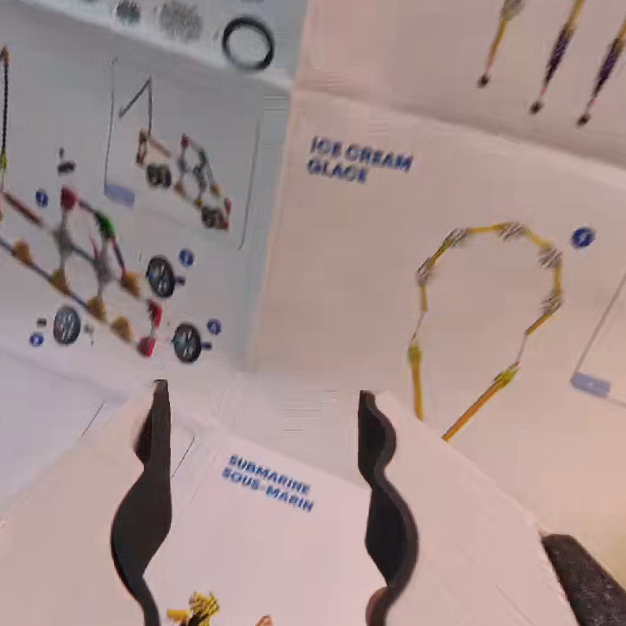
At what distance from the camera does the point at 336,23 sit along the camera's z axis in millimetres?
221

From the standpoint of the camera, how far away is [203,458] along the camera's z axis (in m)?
0.274

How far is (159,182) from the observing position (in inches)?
10.95

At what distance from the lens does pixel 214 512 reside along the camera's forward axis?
0.256 m

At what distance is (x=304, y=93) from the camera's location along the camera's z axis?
0.233 metres

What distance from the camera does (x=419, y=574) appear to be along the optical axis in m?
0.082

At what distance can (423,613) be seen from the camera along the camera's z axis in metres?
0.076
